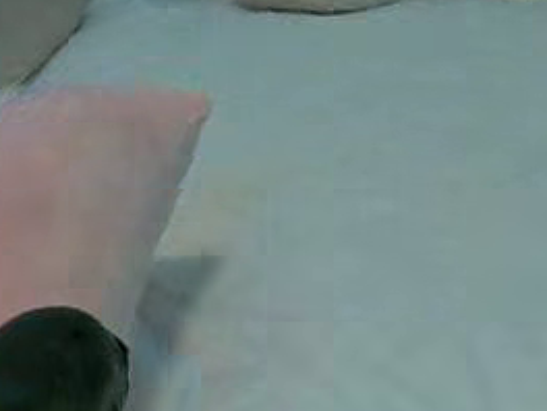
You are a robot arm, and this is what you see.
Need to know the nearer one: the spot at column 73, row 314 or the spot at column 90, row 34. Reply in plain English. The closer one is the spot at column 73, row 314.
At what distance from the camera does the spot at column 85, row 401 appear? Reply in plain English. Estimated at 9.1 centimetres.
What is the depth value of the spot at column 380, row 133? Reply in plain English. It's 67.7 centimetres away.
Please report the distance between the lens and the spot at column 417, row 353. Reply in plain English. The spot at column 417, row 353 sits about 40.6 centimetres away.
Please determine how far apart the spot at column 284, row 248 and the spot at column 73, row 314 are. Reply in plain English. That's roughly 42.4 centimetres.
depth from camera for the spot at column 452, row 9
Reply in plain English. Close to 101.0 centimetres.
